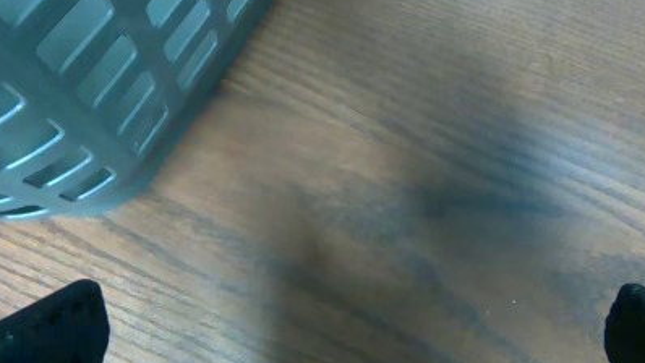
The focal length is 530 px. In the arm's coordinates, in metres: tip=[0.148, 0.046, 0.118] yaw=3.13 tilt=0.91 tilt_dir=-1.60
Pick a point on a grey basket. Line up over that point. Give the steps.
Grey basket: pixel (49, 117)
Going straight down, the gripper lands at: (343, 351)
Offset right in the picture ~ -0.081 m
Offset up in the picture ~ 0.052 m
Picture right, in the arm's axes = (cos(yaw), sin(yaw)) = (cos(3.13), sin(3.13)) = (-1.000, 0.012)
Picture up, in the arm's axes = (-sin(yaw), cos(yaw)) = (-0.012, -1.000)
Move = offset right * picture right + offset up * picture up = -0.081 * (-1.000, 0.012) + 0.052 * (-0.012, -1.000) = (0.080, -0.053) m
Goal = tip + move = (0.148, 0.046) + (0.080, -0.053) = (0.228, -0.007) m
Length of the move = sqrt(0.080**2 + (-0.053)**2) = 0.096 m
Lined up already (within 0.02 m)? 0.096 >= 0.02, so no
